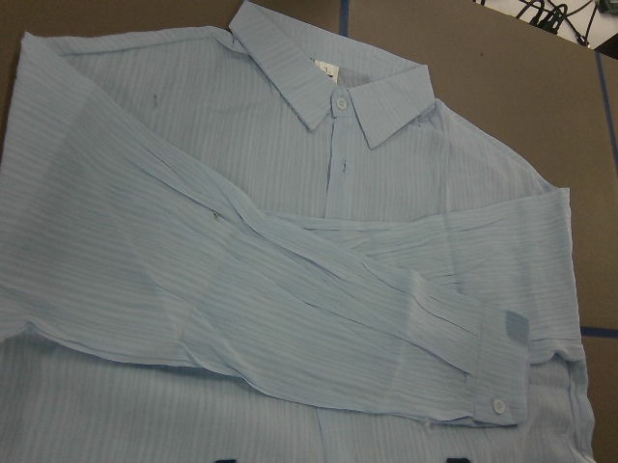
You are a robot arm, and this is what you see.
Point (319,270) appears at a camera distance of 381 mm.
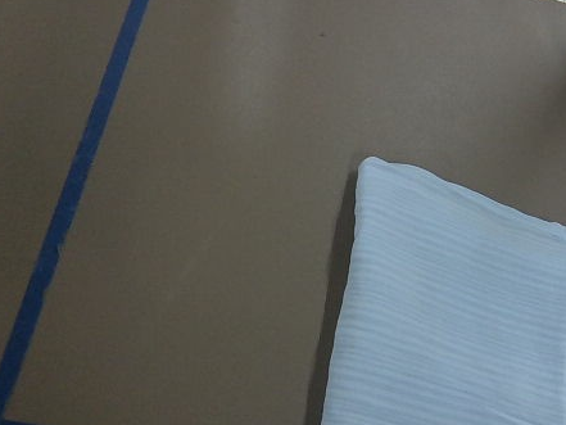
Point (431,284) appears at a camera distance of 378 mm.
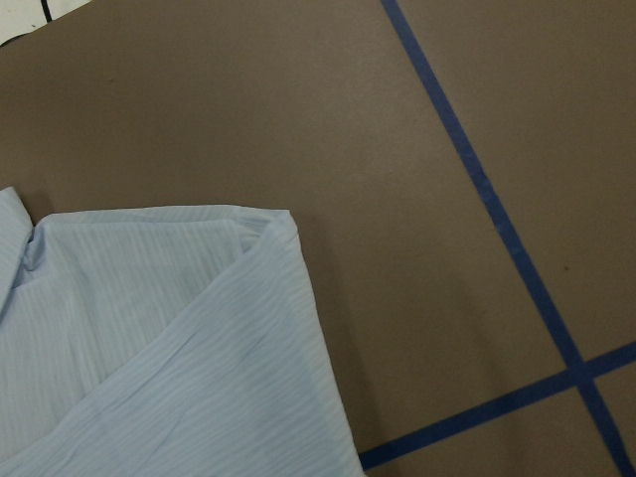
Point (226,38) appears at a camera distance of 349 mm.
